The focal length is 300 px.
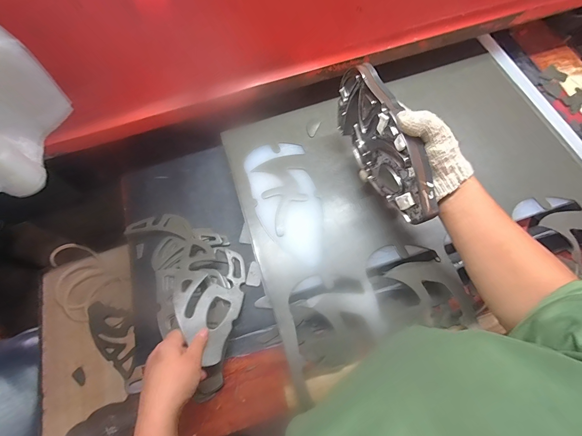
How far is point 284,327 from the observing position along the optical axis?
42.0 cm

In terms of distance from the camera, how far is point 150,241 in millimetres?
518

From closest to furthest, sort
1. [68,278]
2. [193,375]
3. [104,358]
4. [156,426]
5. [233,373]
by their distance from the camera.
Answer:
[156,426], [193,375], [233,373], [104,358], [68,278]

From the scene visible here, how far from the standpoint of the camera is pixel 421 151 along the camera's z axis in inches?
14.04

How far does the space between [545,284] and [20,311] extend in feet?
5.69

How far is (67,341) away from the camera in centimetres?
71.1

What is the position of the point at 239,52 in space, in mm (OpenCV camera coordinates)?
(-85, -276, 493)

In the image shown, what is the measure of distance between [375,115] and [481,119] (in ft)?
0.99

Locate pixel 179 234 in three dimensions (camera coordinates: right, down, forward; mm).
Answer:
(-194, 28, 518)

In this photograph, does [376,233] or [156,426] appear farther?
[376,233]

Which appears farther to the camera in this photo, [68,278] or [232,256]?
[68,278]

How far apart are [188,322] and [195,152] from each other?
32.6 cm

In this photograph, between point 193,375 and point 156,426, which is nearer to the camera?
point 156,426

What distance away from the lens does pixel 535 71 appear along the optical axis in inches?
24.94

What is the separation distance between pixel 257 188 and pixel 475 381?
39.2 cm

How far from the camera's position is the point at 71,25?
39.4 cm

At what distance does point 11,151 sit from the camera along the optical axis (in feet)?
0.96

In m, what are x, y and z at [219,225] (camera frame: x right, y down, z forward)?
(-0.126, 0.014, 0.524)

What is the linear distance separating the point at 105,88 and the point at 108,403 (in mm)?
657

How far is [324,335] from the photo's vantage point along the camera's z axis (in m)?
0.45

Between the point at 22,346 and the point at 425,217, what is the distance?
1.29 m

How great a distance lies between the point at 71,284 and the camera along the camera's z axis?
0.77 meters

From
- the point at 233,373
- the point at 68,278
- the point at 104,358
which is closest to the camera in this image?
the point at 233,373
